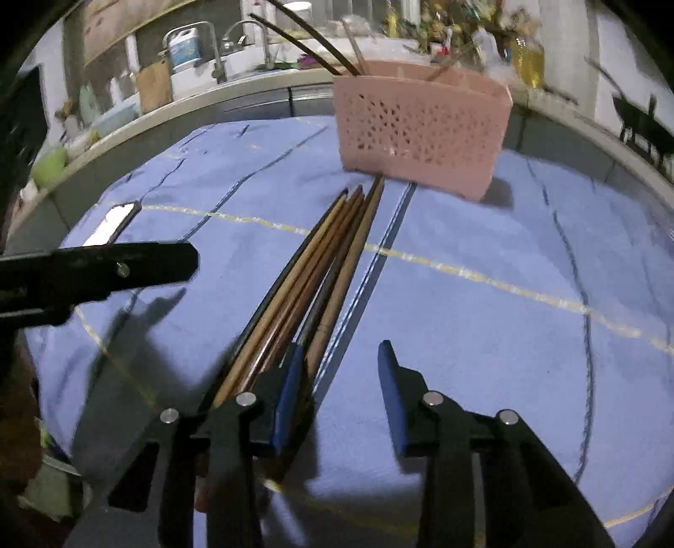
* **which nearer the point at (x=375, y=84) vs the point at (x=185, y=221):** point at (x=375, y=84)
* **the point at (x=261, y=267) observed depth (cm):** 17.1
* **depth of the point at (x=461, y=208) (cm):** 20.4
